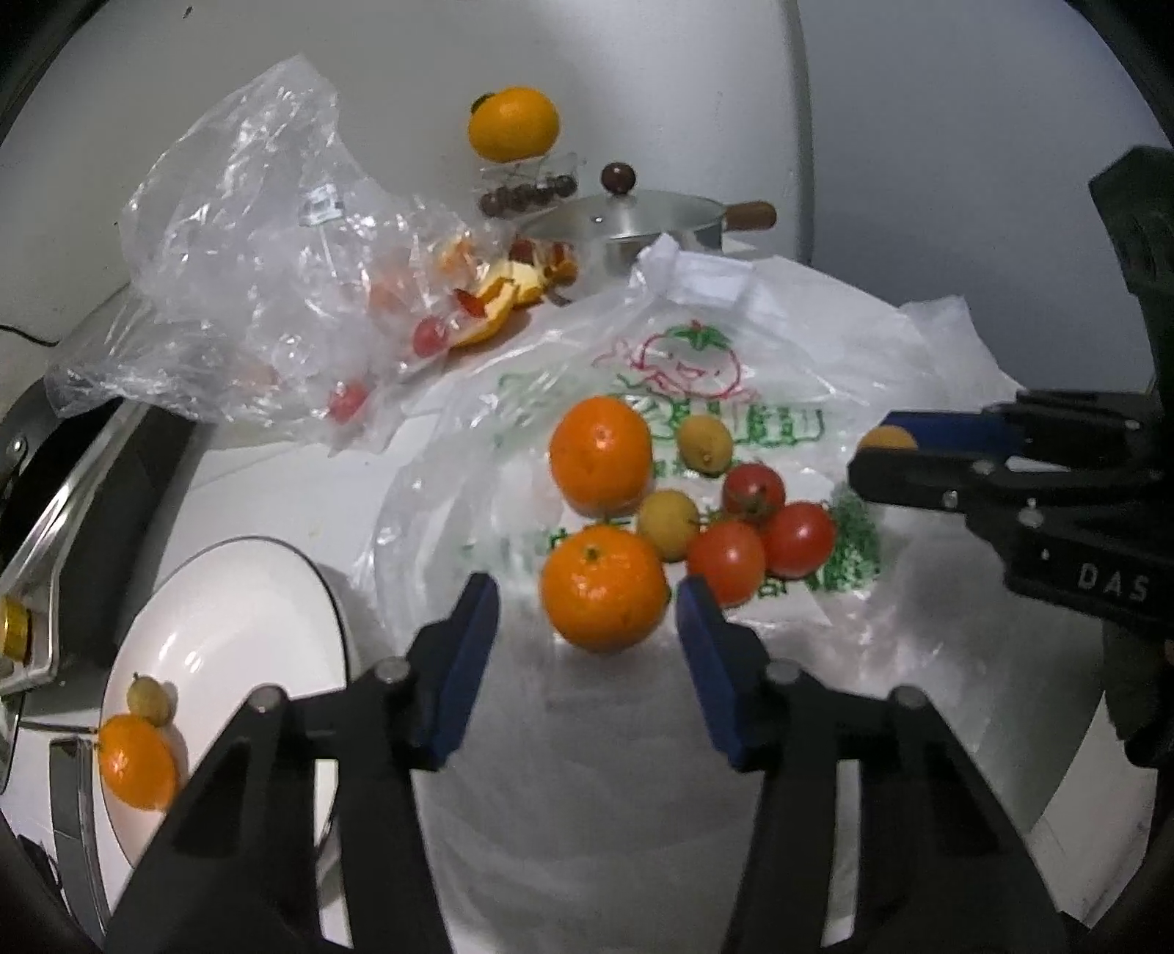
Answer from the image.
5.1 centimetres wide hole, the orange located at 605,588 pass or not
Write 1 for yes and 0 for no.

1

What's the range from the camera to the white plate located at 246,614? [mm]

approx. 159 millimetres

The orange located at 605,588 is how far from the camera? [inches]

approx. 5.0 inches

